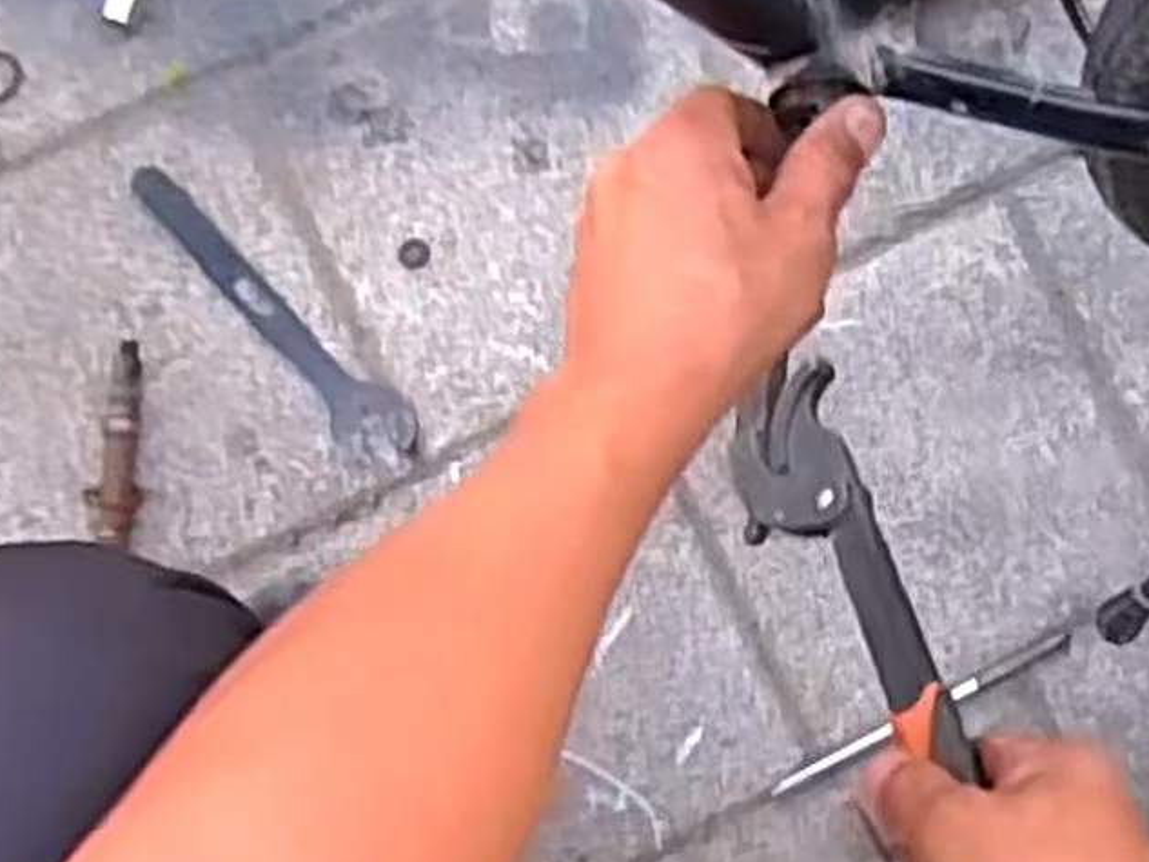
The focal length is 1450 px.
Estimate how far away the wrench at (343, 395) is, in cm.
80.7
